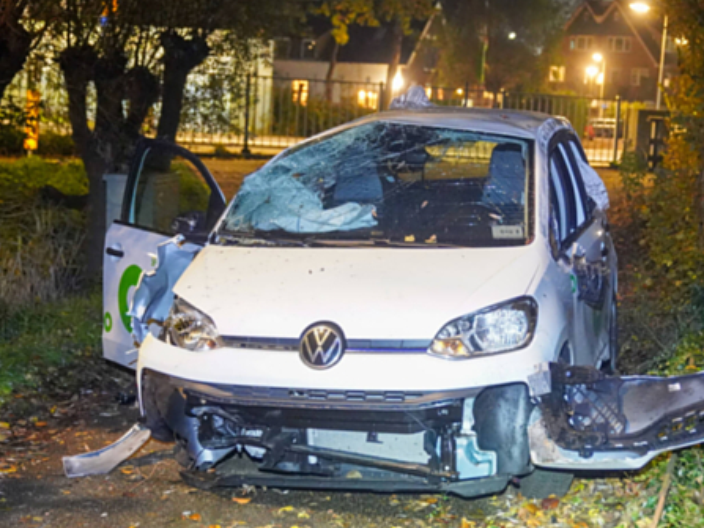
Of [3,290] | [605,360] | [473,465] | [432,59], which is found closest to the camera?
[473,465]

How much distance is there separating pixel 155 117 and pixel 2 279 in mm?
5384

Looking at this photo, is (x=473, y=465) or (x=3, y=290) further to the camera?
(x=3, y=290)

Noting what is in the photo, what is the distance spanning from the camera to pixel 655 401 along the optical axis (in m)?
4.90

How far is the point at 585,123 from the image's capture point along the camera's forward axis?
30.1 meters

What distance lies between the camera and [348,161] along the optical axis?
630 centimetres

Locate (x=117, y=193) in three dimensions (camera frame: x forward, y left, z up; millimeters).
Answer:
(8601, 1843, 556)

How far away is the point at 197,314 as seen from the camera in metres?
5.17

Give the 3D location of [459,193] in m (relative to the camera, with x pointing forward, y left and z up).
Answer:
(5.97, -0.60, 0.39)

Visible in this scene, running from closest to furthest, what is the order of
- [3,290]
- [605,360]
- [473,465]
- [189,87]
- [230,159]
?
[473,465] < [605,360] < [3,290] < [189,87] < [230,159]

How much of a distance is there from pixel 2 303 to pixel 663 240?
6.74m

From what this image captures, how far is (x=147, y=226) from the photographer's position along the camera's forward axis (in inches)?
270

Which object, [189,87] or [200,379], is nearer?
[200,379]

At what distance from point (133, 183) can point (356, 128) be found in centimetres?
155

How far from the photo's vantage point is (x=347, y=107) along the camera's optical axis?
27132 mm

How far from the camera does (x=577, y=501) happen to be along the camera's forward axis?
5.35 metres

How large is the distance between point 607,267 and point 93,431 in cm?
346

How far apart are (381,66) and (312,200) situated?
54.4 meters

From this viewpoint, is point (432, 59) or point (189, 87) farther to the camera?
point (432, 59)

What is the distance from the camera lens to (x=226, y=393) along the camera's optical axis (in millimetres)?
4914

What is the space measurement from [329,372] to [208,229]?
6.27 ft

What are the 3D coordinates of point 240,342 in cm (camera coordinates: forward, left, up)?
(498, 51, -36)

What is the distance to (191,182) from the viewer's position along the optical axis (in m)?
15.8
